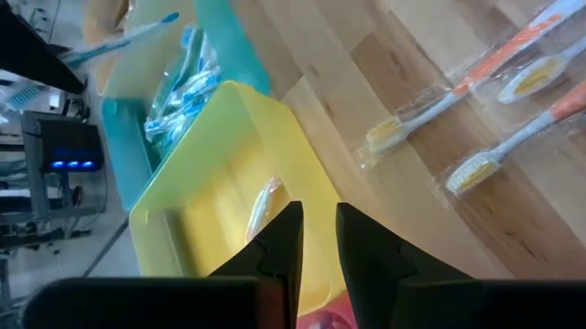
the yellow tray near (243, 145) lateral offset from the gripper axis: left 7 cm
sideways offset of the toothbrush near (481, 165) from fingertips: right 10 cm
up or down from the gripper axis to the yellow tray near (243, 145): down
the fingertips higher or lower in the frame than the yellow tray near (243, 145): lower
